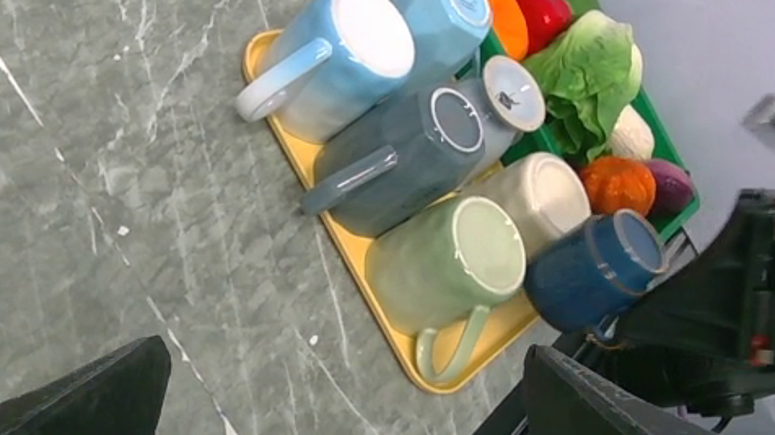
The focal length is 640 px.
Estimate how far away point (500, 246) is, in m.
0.442
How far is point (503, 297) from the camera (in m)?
0.430
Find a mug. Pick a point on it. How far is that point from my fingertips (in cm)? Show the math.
Where the fingertips would meet: at (342, 355), depth ≈ 14.9 cm
Mug: at (595, 271), depth ≈ 41.9 cm
Ahead = object depth − fingertip depth = 41.9 − 14.9 = 27.0 cm
Right of the fingertips ≈ 15.6 cm
Down from the fingertips ≈ -2.3 cm
Total distance = √(ahead² + right² + down²) = √(27.0² + 15.6² + (-2.3)²) = 31.3 cm
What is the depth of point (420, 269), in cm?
43.3
